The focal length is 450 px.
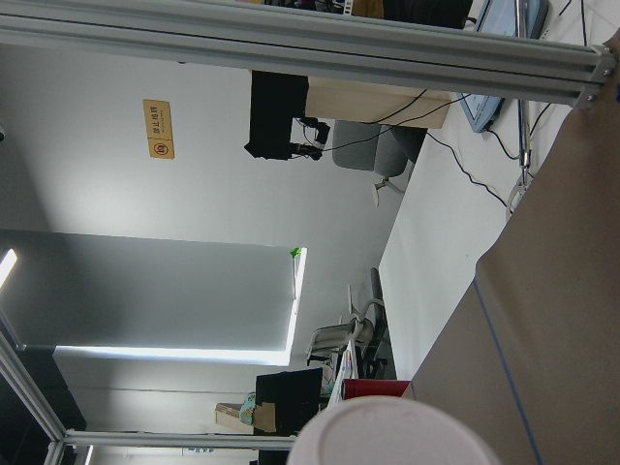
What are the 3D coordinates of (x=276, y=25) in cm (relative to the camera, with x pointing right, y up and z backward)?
(-3.5, 21.1, -45.9)

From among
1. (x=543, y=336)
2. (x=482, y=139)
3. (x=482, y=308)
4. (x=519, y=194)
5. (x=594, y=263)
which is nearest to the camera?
(x=594, y=263)

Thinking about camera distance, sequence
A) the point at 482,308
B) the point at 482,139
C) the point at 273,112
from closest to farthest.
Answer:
the point at 482,308
the point at 482,139
the point at 273,112

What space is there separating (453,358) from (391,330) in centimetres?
75.0

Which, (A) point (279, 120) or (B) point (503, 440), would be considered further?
(A) point (279, 120)

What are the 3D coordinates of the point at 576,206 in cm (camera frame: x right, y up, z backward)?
(33.3, 3.0, -56.0)

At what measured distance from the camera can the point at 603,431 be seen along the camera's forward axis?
0.49 metres

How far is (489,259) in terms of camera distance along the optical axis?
75.7 cm

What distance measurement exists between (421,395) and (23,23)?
38.89 inches

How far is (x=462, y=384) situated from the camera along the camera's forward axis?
83.6 cm

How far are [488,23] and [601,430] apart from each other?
2.738ft

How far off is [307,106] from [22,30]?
0.84 meters

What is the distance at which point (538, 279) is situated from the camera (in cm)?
62.9

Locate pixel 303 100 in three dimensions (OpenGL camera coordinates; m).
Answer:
(-0.020, 0.355, -1.215)

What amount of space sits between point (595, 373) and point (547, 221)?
0.20 m

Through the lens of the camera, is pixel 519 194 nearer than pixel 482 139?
Yes

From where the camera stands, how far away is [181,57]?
1.576 ft

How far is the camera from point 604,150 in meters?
0.52

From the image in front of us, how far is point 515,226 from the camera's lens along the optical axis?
692 millimetres

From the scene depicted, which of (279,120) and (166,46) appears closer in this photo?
(166,46)

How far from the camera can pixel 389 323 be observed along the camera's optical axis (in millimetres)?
1653

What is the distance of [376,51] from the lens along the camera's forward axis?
480 millimetres

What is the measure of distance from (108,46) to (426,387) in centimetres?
89.9
